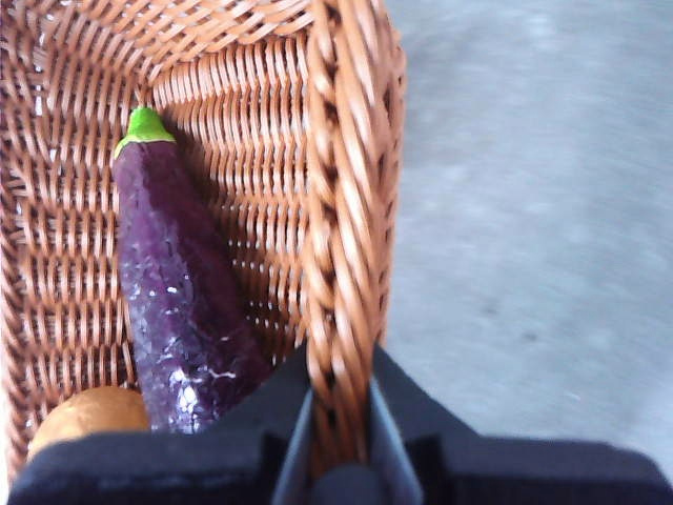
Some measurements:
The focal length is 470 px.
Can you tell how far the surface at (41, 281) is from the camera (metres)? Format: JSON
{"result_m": 0.204}

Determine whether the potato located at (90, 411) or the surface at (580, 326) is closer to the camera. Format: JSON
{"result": "potato located at (90, 411)"}

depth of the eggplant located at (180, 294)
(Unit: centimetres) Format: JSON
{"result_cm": 15.9}

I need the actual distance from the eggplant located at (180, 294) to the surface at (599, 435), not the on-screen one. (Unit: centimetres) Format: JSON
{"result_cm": 20.9}

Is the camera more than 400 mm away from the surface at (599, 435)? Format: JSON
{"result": false}

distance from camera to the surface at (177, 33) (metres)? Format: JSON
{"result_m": 0.196}

